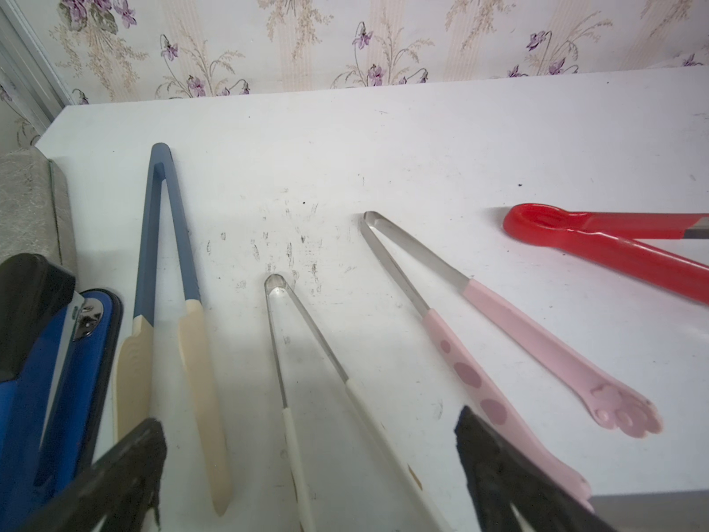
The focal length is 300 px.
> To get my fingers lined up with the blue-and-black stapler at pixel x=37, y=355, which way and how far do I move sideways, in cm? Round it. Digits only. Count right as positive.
-13
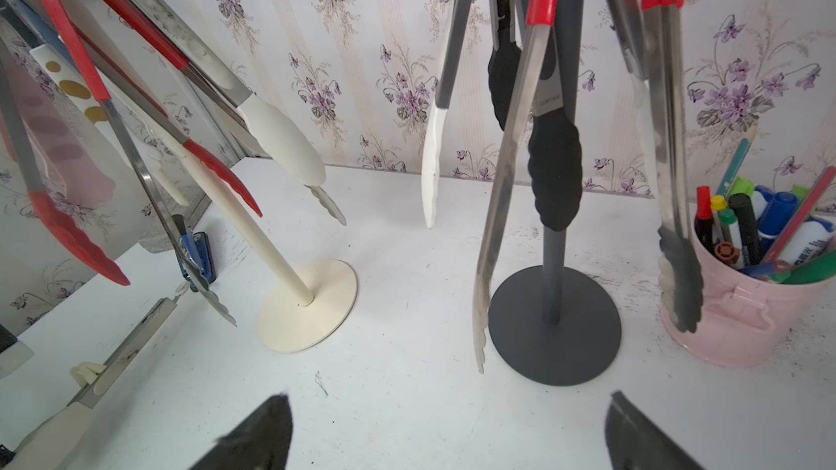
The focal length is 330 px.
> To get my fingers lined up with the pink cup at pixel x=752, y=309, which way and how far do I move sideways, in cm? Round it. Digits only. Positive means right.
+23
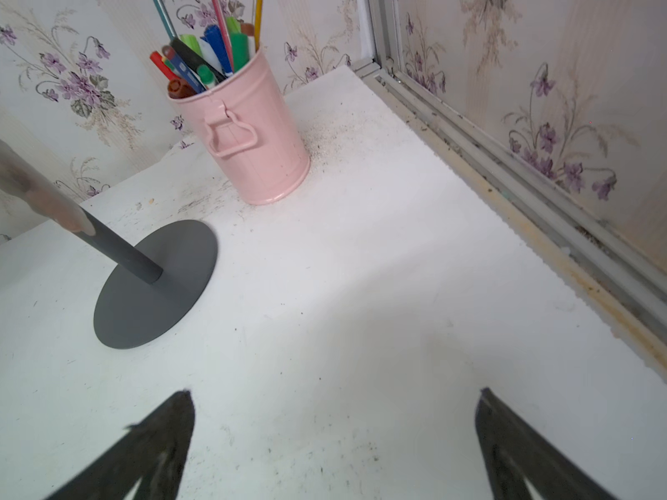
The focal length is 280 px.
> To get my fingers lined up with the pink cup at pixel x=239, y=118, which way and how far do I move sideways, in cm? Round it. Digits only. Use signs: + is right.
-8
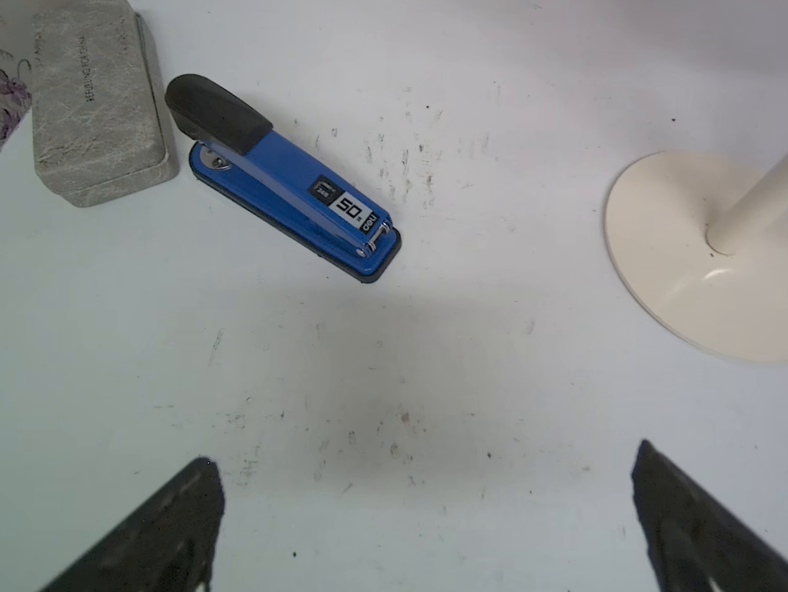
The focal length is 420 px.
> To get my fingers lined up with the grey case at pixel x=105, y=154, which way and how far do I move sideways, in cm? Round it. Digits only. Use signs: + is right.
-19
